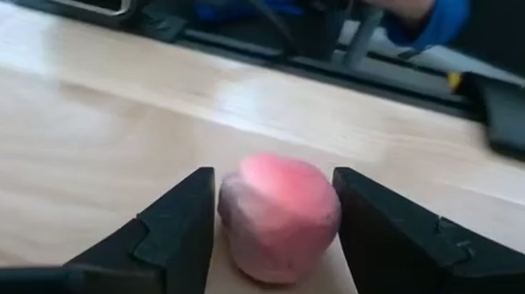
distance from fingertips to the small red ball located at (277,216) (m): 0.021
